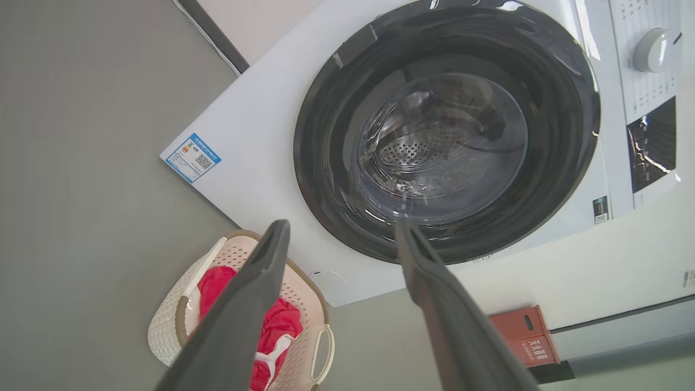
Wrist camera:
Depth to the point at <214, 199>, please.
roughly 63.7 cm
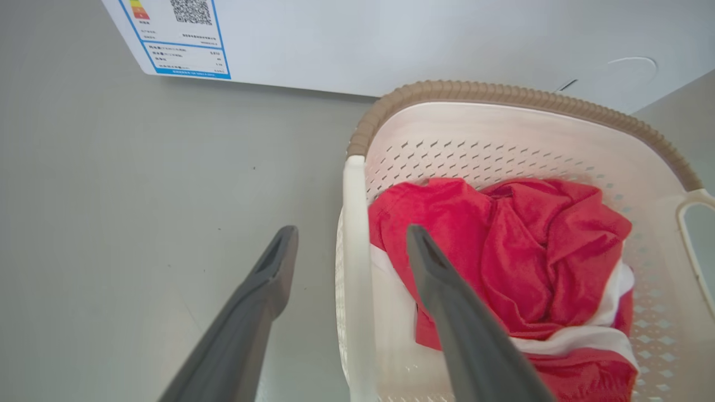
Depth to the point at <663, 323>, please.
roughly 21.6 cm
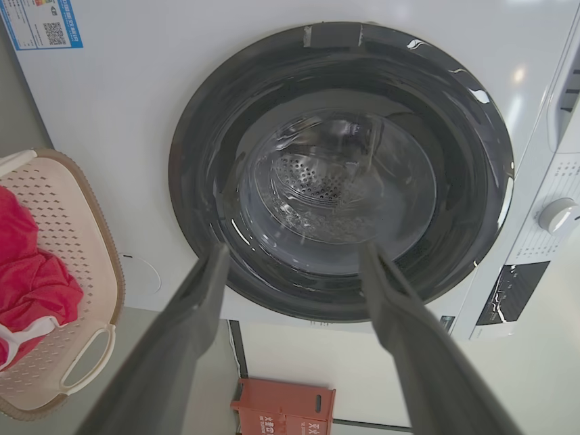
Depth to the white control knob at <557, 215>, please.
roughly 50.0 cm
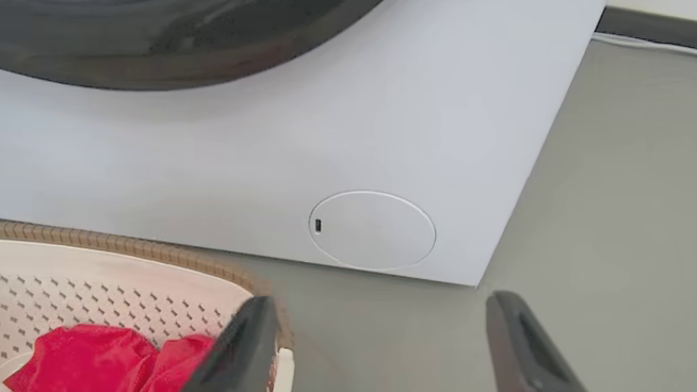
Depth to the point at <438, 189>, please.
roughly 45.2 cm
